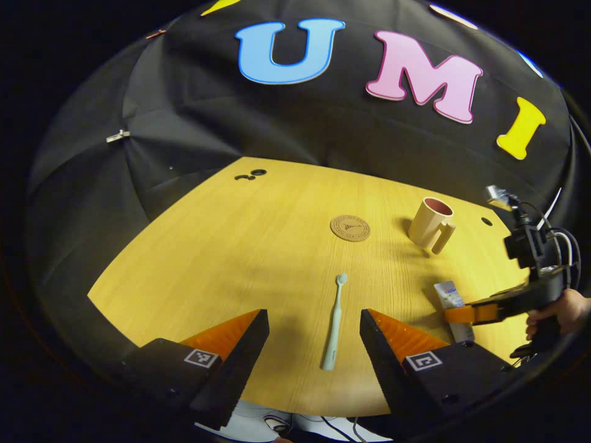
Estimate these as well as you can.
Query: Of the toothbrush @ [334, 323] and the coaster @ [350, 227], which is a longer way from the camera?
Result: The coaster
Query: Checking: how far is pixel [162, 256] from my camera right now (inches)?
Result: About 12.6 inches
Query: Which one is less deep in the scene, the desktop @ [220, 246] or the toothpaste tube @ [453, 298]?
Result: The toothpaste tube
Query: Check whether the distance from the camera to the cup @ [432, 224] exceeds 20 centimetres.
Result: Yes
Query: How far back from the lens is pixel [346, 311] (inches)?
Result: About 10.0 inches
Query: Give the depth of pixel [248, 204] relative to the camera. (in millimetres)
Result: About 480 millimetres
